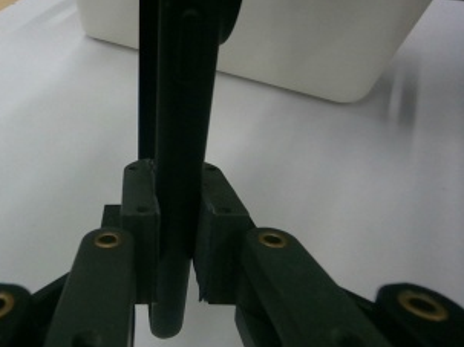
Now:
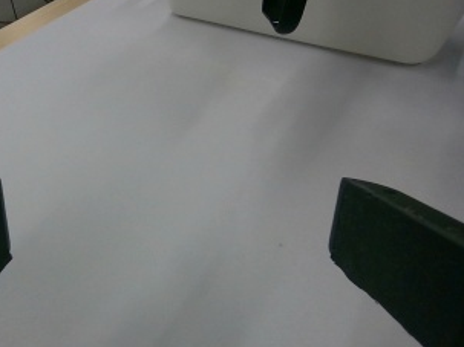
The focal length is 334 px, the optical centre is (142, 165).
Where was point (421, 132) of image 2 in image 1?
[360, 191]
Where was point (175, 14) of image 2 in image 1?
[89, 36]
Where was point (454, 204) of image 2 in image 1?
hidden
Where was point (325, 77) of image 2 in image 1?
[256, 118]
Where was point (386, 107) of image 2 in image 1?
[322, 158]
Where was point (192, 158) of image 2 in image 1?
hidden
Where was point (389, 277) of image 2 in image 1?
on the gripper
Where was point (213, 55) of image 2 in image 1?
[131, 91]
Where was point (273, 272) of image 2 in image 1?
out of view
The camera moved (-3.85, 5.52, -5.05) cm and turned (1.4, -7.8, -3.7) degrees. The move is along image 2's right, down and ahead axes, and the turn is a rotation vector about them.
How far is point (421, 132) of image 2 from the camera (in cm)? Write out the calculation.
Match in image 1: (360, 191)
Lens distortion: small
With the camera's turn undone = (360, 191) rotated by (-1.4, 7.8, 3.7) degrees = (430, 220)
Disparity in y = 220 - 132 = 88 px
Pixels from centre = 220 - 165 = 55 px
Depth = (focal length * move down - pixels from centre * move ahead) / disparity = (334 * 5.52 - 55 * (-5.05)) / 88 = (1843.68 - (-277.75)) / 88 = 2121.43 / 88 = 24.1 cm
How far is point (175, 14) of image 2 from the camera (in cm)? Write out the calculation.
Match in image 1: (89, 36)
Lens distortion: small
With the camera's turn undone = (89, 36) rotated by (-1.4, 7.8, 3.7) degrees = (143, 45)
Disparity in x = 143 - 175 = -32 px
Pixels from centre = 143 - 142 = 1 px
Depth = (focal length * move right - pixels from centre * move ahead) / disparity = (334 * (-3.85) - 1 * (-5.05)) / (-32) = (-1285.9 - (-5.05)) / (-32) = -1280.85 / (-32) = 40.0 cm
